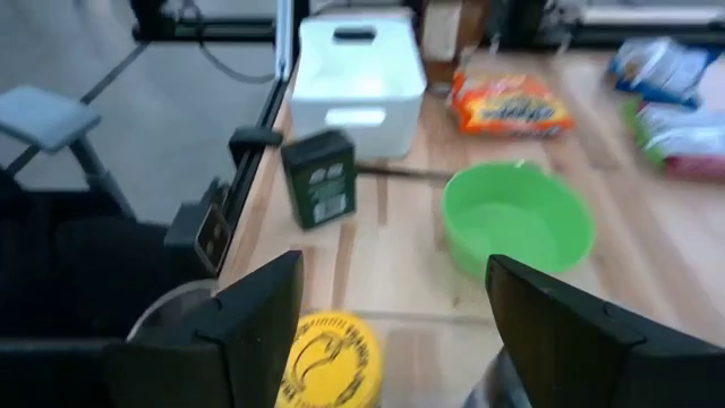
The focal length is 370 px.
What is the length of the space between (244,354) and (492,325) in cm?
25.5

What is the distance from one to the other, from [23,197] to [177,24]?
0.356 m

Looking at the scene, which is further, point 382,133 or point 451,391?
point 382,133

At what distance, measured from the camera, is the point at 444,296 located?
299mm

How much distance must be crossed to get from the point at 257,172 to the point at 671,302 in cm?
39.3

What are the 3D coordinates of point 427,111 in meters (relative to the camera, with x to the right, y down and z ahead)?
(0.084, -0.123, 0.475)

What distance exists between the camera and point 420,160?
16.21 inches

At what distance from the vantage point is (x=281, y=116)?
1.547ft

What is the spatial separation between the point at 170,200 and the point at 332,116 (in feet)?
4.425

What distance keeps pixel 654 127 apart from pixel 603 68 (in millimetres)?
200

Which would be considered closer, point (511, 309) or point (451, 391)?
point (511, 309)

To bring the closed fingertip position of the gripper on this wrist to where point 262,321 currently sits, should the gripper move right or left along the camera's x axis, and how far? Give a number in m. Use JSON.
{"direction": "left", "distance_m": 0.031}

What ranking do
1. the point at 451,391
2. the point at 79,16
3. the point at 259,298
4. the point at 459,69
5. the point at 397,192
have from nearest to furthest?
the point at 259,298
the point at 451,391
the point at 397,192
the point at 459,69
the point at 79,16

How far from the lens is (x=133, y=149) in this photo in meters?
1.706

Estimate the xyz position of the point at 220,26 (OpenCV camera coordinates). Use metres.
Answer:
(-0.241, -0.306, 0.621)

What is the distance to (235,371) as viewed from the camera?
63 mm

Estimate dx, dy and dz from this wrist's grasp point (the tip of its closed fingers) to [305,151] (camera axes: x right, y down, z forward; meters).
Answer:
(-0.056, -0.063, 0.186)

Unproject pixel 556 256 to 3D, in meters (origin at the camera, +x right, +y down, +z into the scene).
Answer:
(0.167, 0.043, 0.314)

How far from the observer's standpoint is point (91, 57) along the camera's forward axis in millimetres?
2270

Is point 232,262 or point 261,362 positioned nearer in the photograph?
point 261,362

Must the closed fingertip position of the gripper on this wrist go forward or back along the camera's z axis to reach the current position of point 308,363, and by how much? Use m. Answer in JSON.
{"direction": "forward", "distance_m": 0.041}

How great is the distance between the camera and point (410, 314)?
28.8cm

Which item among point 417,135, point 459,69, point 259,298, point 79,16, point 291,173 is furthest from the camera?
point 79,16

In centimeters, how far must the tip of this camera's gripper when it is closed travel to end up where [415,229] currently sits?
24.0

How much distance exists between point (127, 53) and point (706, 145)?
110.46 inches

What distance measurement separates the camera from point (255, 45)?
616 mm

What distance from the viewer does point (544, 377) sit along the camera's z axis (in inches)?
3.08
